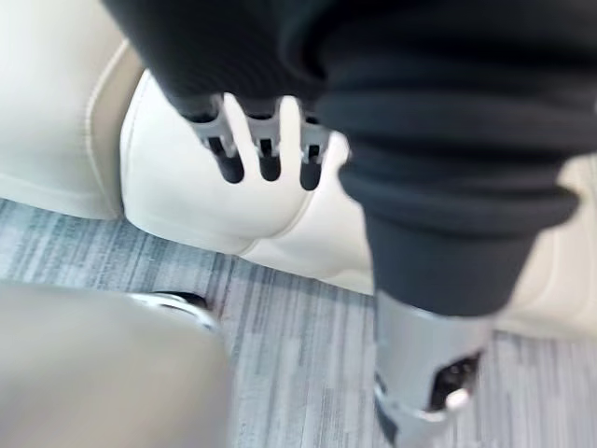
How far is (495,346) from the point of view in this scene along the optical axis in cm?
97.2

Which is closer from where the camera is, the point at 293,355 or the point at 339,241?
the point at 339,241

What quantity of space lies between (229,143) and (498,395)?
1191 millimetres

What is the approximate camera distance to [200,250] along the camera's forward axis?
22.80 inches

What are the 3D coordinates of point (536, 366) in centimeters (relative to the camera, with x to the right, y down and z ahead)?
(87.4, 50.5, 106.5)

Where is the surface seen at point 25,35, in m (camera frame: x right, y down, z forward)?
(-0.210, -0.147, 0.205)

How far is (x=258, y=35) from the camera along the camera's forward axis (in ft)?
0.166

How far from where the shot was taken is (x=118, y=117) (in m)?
0.251

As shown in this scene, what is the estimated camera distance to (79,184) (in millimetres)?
296

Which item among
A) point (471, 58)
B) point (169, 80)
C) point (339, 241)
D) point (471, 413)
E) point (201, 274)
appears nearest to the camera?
point (471, 58)

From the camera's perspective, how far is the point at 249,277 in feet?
2.048

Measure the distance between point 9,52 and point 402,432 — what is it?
1.107ft

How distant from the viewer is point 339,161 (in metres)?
0.341

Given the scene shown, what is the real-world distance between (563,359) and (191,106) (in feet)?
5.416

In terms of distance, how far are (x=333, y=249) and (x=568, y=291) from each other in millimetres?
549

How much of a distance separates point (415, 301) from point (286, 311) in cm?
63.2

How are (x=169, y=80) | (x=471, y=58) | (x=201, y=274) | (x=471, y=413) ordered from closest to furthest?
(x=471, y=58), (x=169, y=80), (x=201, y=274), (x=471, y=413)

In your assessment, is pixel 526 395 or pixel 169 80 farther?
pixel 526 395

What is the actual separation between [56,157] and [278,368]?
1.793ft

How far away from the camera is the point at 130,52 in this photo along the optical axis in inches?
9.80

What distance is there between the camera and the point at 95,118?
0.795ft

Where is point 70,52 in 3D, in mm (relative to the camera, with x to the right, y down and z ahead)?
(-186, -142, 220)
